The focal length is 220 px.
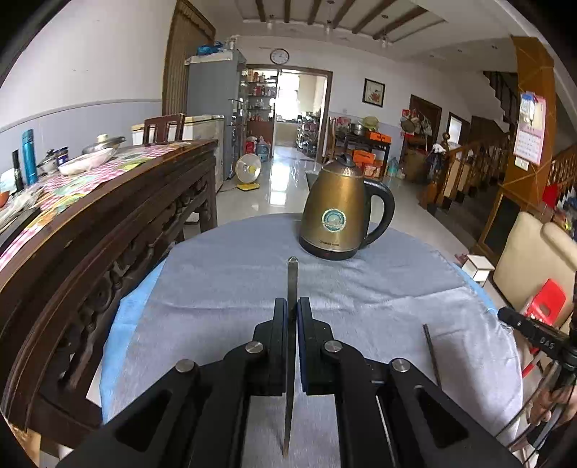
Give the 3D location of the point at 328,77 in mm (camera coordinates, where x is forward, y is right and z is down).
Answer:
(3239, 778, -3213)

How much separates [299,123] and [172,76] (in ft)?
9.797

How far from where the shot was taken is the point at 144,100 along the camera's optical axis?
4.351ft

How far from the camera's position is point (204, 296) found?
36.5cm

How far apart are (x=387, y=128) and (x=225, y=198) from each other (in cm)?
363.2

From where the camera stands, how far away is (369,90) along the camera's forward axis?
3343 mm

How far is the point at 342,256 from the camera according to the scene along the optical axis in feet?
1.601

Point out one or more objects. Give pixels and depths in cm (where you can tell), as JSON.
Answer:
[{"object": "utensil", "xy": [291, 346]}, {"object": "thin dark rod", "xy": [432, 355], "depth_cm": 28.6}]

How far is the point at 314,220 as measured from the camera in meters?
0.476

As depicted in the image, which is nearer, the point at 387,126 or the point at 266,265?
the point at 266,265

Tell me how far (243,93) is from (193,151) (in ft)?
11.054

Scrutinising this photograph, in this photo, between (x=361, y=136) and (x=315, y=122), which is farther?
(x=315, y=122)

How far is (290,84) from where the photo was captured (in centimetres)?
354.8

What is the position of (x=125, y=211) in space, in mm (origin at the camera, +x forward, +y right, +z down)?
(307, -282, -62)

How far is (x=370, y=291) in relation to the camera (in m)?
0.417

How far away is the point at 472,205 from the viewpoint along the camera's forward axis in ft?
7.133

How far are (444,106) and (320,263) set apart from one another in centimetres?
547.3

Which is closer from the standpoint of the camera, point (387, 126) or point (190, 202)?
point (190, 202)
